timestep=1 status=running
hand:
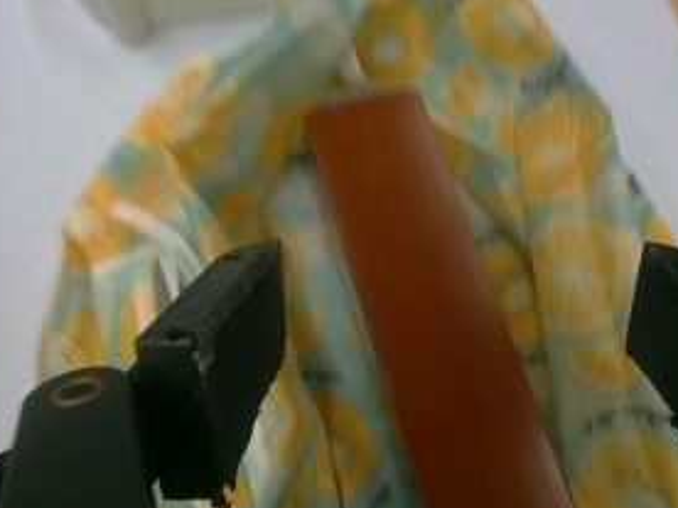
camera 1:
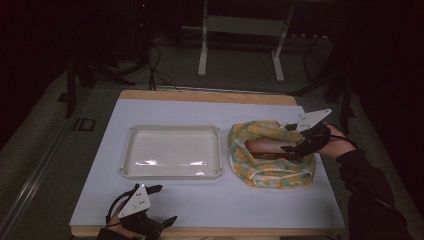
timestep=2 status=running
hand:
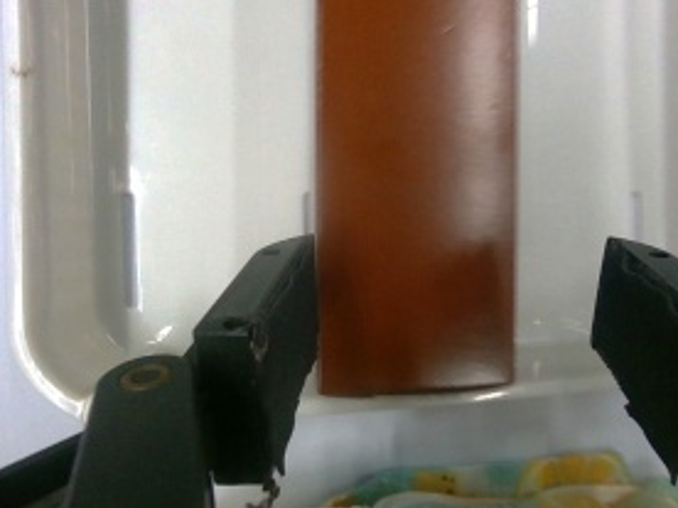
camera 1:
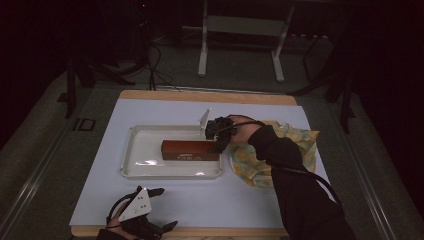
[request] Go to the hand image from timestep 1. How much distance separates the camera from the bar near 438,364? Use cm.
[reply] 18.1
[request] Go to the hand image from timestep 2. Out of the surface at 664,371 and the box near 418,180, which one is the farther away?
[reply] box near 418,180
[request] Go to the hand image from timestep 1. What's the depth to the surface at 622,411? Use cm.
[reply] 17.2
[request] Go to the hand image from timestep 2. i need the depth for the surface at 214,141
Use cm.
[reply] 17.5
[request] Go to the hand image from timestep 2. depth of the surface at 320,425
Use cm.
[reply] 18.1
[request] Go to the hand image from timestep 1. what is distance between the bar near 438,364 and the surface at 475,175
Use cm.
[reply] 10.2
